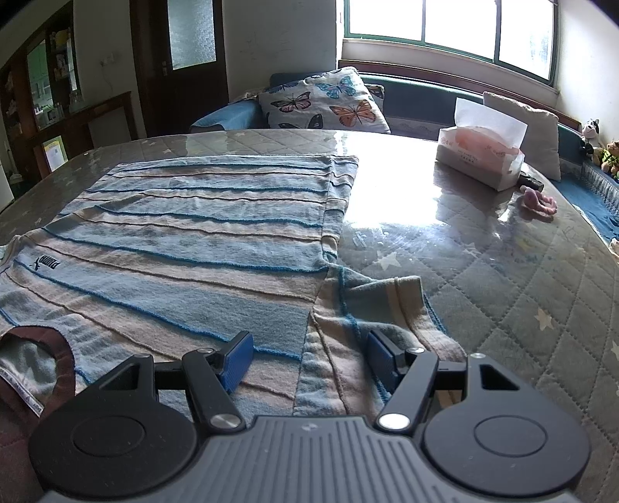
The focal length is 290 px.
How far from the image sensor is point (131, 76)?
1694 mm

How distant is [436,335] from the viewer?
157 mm

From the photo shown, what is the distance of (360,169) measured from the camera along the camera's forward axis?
1.212 feet

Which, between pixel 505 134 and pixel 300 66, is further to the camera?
pixel 300 66

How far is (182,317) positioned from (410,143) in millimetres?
471

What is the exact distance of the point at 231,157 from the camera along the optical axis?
40.9 centimetres

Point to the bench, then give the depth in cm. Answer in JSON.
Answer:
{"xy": [503, 271], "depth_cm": 21.7}

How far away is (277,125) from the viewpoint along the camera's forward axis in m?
1.37

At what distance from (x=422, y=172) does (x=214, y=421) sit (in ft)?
1.30

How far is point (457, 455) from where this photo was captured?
0.04 m

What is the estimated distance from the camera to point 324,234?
0.797 ft

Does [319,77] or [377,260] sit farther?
[319,77]

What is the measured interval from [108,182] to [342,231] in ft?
1.31

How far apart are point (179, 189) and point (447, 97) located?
5.689ft

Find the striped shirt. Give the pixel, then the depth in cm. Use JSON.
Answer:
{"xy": [186, 248], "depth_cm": 24.7}

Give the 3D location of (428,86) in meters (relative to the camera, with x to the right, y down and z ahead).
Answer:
(0.723, -1.102, 1.388)

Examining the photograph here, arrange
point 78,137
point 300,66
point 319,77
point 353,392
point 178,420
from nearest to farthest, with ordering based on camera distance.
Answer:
point 178,420, point 353,392, point 319,77, point 300,66, point 78,137

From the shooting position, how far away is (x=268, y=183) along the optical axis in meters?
0.34

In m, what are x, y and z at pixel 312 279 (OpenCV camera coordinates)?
(0.003, 0.009, 0.200)
